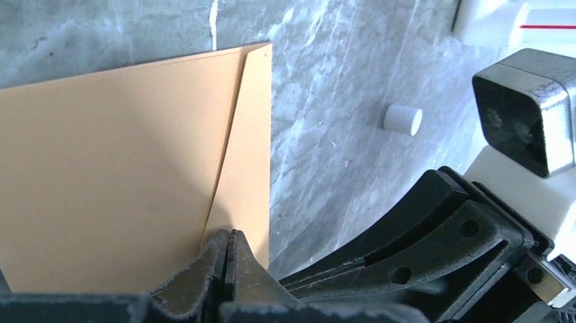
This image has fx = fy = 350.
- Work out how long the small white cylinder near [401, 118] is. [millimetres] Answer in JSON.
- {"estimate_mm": 27}
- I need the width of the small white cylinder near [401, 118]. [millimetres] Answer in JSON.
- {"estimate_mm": 19}
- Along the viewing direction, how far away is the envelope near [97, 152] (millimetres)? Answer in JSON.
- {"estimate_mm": 98}
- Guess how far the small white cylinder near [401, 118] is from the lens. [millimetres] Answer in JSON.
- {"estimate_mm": 249}
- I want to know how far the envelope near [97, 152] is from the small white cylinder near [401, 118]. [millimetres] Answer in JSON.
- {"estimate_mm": 221}
